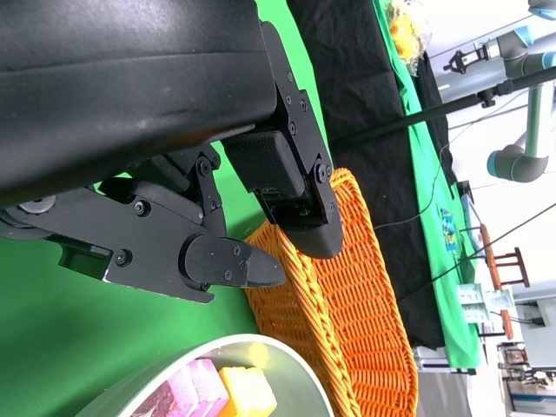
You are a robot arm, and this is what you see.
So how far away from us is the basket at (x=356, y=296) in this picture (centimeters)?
Depth: 42.0 centimeters.

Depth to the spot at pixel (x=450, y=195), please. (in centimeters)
It's 101.4 centimeters away.

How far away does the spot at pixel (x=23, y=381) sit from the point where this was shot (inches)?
Estimated at 6.8 inches.

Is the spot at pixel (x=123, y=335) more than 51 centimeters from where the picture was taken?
No.

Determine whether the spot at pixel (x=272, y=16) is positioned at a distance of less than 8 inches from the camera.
No.

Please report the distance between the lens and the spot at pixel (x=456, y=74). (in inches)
I'd estimate 53.2 inches.

